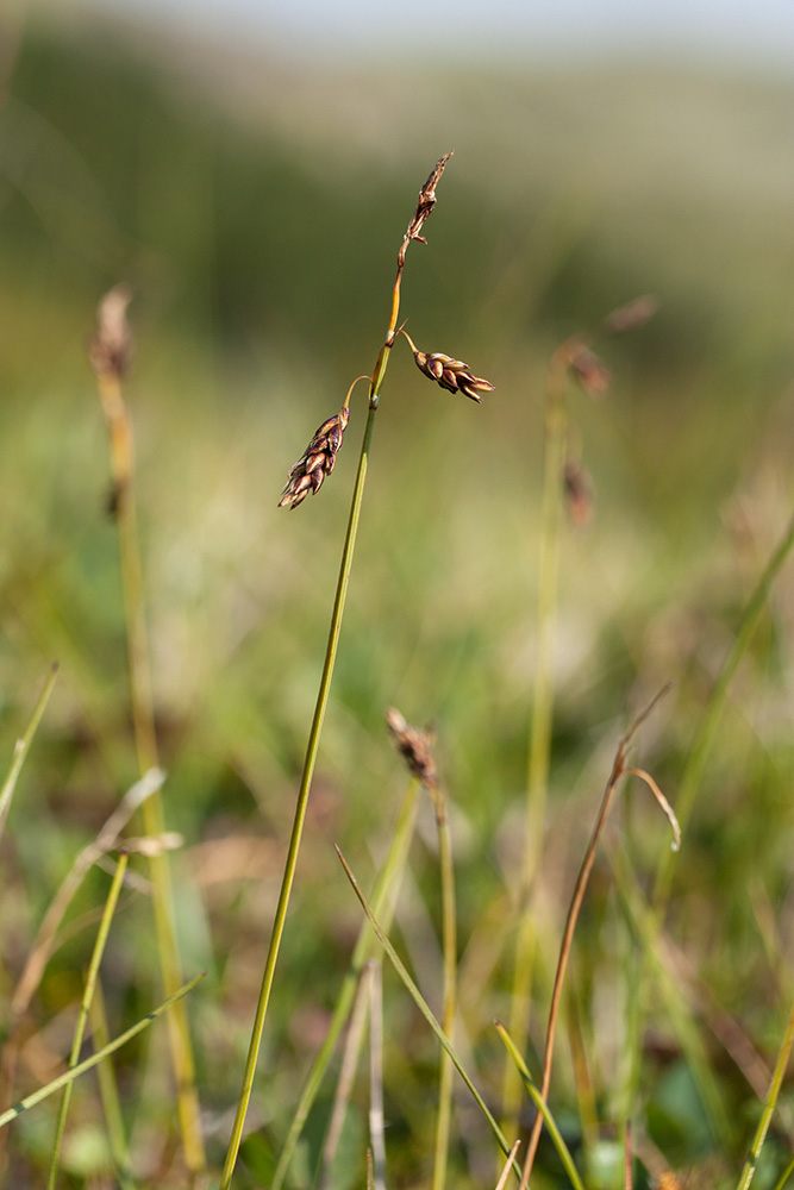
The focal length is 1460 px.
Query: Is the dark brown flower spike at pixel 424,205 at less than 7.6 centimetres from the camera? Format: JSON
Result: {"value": false}
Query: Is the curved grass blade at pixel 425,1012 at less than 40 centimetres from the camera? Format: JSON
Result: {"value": true}
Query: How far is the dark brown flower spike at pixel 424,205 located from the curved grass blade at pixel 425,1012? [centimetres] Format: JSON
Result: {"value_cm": 8.5}
